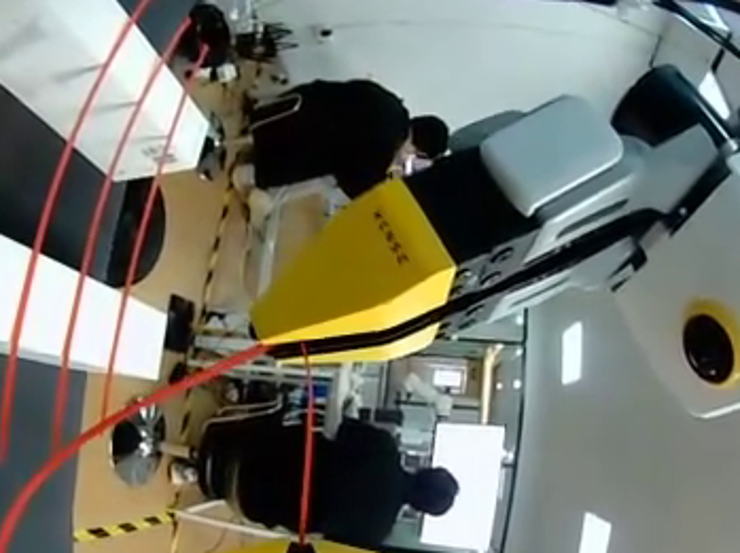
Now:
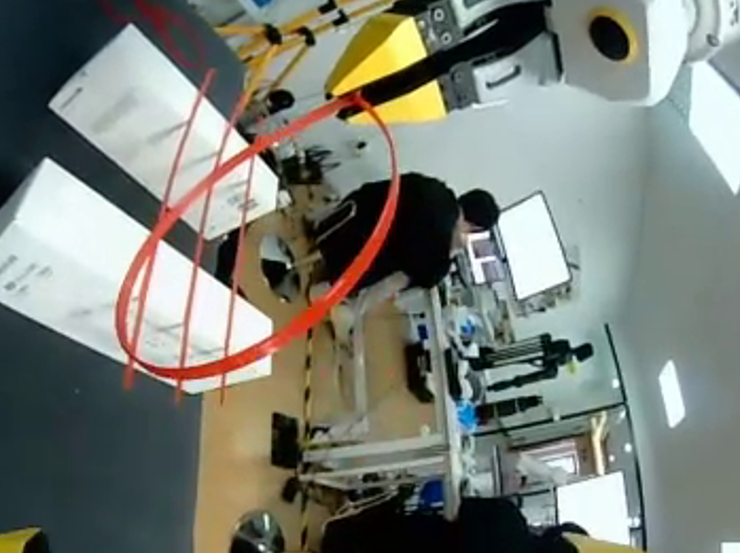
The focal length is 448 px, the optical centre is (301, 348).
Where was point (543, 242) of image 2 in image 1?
hidden
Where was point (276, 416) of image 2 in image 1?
[174, 298]
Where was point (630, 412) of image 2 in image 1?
[527, 354]
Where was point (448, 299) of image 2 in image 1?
hidden
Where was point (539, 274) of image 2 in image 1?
hidden
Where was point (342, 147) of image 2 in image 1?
[305, 30]
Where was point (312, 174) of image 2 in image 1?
[266, 51]
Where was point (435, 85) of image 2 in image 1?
[435, 327]
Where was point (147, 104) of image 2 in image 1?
[55, 37]
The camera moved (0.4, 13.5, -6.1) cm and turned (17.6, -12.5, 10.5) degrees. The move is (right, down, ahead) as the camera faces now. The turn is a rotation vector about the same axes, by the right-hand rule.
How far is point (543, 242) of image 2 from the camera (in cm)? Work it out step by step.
Match in image 1: hidden, so can't triangulate
Depth by eye ≈ 217.2 cm
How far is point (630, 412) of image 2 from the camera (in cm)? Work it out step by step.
Match in image 1: (527, 354)
Lens distortion: too large to triangulate
Depth by eye ≈ 437.1 cm
